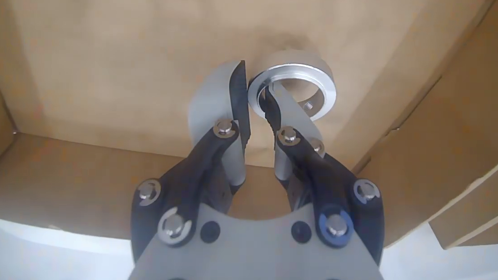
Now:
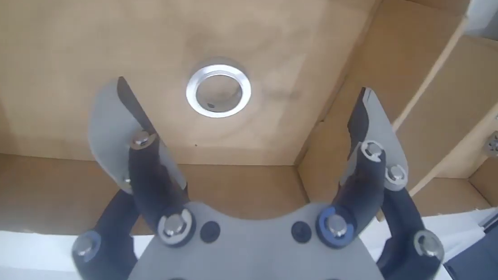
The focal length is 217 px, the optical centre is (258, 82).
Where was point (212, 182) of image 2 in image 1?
[260, 187]
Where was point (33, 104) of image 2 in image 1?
[71, 84]
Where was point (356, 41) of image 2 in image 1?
[461, 34]
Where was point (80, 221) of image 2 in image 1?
[116, 222]
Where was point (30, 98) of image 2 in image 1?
[67, 78]
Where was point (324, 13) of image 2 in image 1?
out of view
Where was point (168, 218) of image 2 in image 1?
on the gripper
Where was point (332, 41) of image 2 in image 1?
[432, 32]
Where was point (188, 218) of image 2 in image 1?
on the gripper
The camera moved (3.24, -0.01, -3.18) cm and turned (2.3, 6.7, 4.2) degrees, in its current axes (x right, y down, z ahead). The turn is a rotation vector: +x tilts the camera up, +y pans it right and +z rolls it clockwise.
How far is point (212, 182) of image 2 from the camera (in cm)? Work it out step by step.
Same point in image 1: (260, 187)
Lens distortion: small
Without the rotation = (260, 187) rotated by (-2.3, -6.7, -4.2) degrees = (243, 199)
Shift in x = 243 - 212 = 31 px
Pixels from centre = 243 - 258 = -15 px
Depth = (focal length × move right - pixels from centre × move ahead) / shift = (217 × 3.24 - (-15) × (-3.18)) / 31 = (703.08 - 47.7) / 31 = 655.38 / 31 = 21.1 cm
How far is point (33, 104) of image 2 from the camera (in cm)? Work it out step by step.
Same point in image 1: (71, 84)
Lens distortion: too large to triangulate
Depth by eye ≈ 16.0 cm
